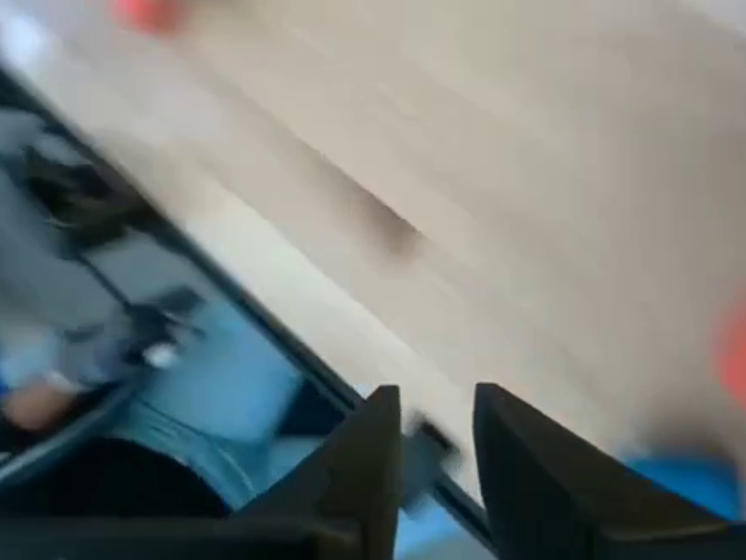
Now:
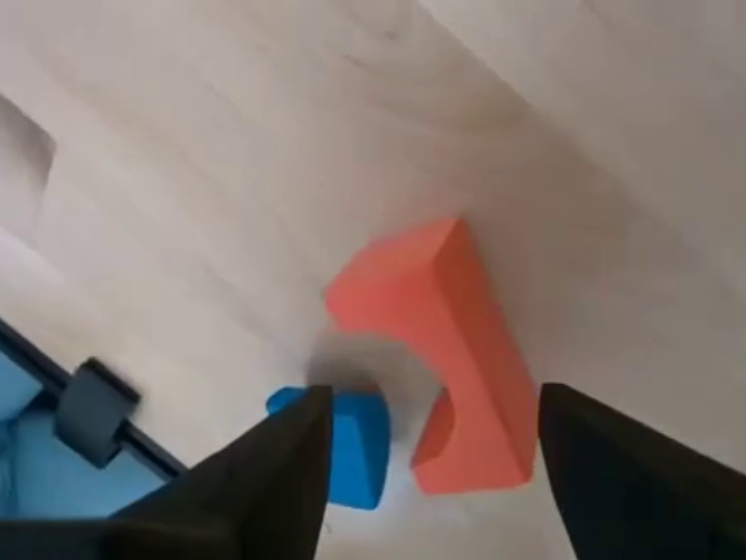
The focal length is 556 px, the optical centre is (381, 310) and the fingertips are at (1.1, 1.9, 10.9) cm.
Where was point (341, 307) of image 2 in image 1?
[739, 383]
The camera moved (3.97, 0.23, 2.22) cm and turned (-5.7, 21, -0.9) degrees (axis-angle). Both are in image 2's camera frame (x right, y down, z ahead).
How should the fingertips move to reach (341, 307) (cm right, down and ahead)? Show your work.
Match in image 1: (739, 383)
Lens distortion: small
Without the rotation = (739, 383) rotated by (5.7, -21, 0.9) degrees = (495, 324)
Parallax in x = 495 − 341 = 154 px
Pixels from centre = 495 − 381 = 114 px
Depth = (focal length × move right − pixels from centre × move ahead) / parallax = (556 × 3.97 − 114 × 2.22) / 154 = (2207.32 − 253.08) / 154 = 1954.24 / 154 = 12.7 cm
Right of the camera = (x − centre x) × depth / focal length = (341 − 381) × 12.7 / 556 = -0.9 cm
Down from the camera = (y − centre y) × depth / focal length = (307 − 310) × 12.7 / 556 = -0.1 cm
Offset = (right, down, depth) − fingertips = (-0.9, -0.1, 12.7) − (1.1, 1.9, 10.9) = (-2.0, -2.0, 1.8) cm
Would closing now pinch that exact spot? no
